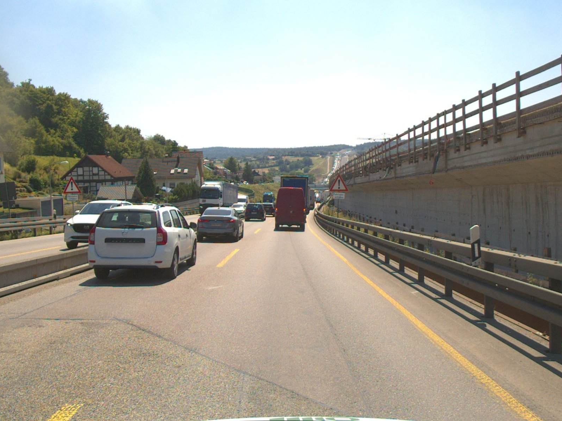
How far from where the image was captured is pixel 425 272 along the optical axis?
40.0ft

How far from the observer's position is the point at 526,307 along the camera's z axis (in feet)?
20.6

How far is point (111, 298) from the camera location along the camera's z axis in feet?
30.9

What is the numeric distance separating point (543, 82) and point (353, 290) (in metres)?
7.73

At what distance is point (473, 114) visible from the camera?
19002 mm

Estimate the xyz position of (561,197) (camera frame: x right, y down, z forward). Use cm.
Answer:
(774, -33, 1561)

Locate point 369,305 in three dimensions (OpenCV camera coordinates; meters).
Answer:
(1.39, 1.42, 8.90)

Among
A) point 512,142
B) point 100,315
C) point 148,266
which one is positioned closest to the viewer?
point 100,315

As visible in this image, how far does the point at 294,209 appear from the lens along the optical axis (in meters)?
35.7

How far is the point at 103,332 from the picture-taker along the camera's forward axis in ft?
22.5

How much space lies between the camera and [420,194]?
30.6m

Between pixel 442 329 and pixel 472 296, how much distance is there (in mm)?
3963

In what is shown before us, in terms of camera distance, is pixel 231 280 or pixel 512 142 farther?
pixel 512 142

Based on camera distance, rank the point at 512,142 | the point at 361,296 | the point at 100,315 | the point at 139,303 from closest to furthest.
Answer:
the point at 100,315 → the point at 139,303 → the point at 361,296 → the point at 512,142

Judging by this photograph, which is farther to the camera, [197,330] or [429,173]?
[429,173]

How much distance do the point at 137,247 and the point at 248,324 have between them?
4035 millimetres

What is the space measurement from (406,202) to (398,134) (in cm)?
505

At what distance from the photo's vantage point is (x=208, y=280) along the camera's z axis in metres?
11.9

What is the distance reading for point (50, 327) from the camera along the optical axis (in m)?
7.08

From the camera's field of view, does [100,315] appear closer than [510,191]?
Yes

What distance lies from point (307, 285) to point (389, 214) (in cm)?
3022

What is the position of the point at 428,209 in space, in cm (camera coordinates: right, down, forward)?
(762, -4, 2928)

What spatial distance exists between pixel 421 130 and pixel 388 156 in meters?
8.44
